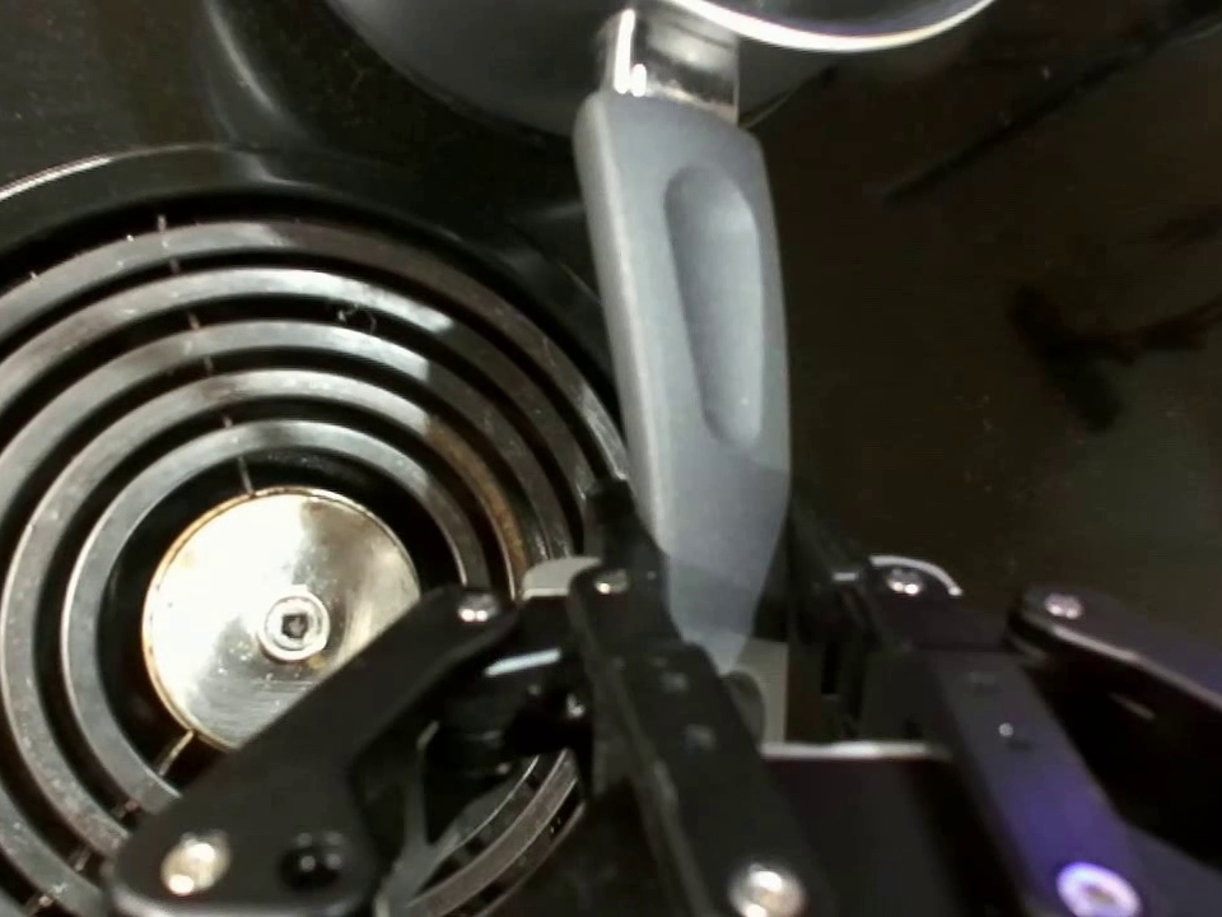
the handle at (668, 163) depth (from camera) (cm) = 16
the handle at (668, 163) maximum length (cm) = 9
